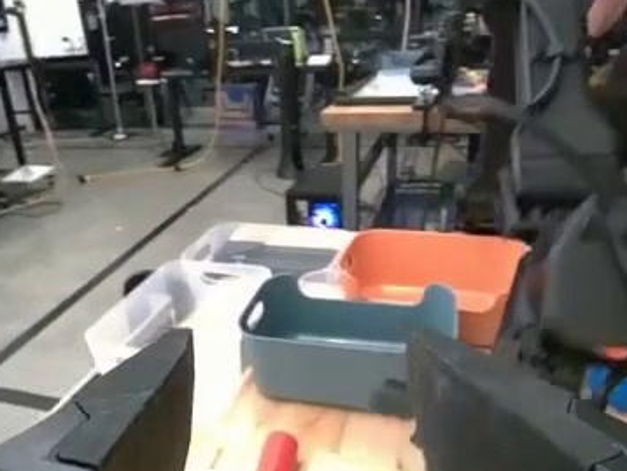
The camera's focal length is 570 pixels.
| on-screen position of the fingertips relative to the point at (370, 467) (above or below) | Above. |
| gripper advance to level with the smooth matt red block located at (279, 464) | 0.273 m. |
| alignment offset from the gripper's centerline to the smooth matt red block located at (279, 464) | 0.014 m to the right, then 0.254 m down. |
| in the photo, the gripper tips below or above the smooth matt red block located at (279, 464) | Above. |
